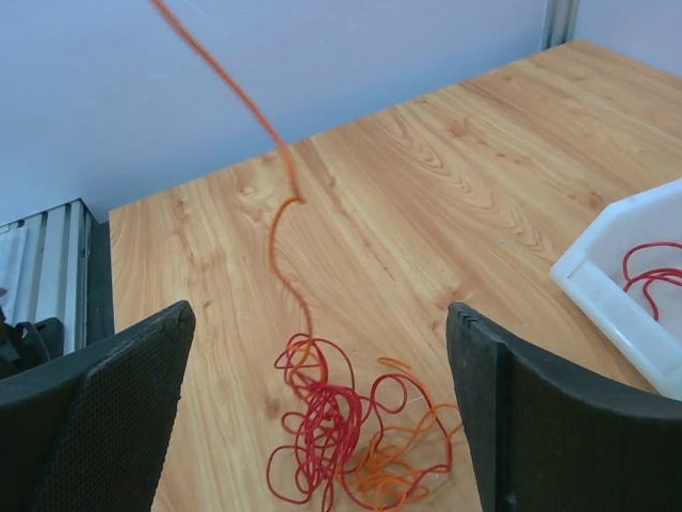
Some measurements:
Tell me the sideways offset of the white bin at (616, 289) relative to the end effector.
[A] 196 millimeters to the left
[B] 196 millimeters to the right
B

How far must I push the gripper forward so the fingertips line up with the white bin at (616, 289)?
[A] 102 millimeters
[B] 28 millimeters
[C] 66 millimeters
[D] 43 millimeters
A

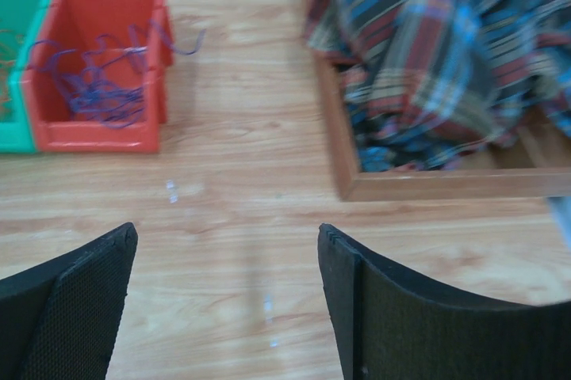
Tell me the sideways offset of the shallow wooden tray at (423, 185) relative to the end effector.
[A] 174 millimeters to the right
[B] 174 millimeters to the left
A

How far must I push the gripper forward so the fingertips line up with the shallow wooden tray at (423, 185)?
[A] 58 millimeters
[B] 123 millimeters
B

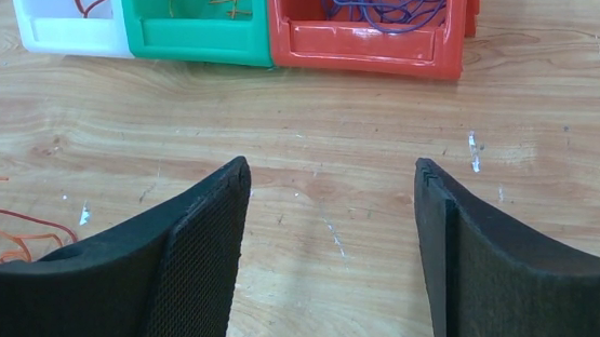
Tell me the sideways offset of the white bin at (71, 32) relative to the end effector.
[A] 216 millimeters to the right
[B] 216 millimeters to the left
B

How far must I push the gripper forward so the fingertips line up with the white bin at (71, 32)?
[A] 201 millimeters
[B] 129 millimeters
A

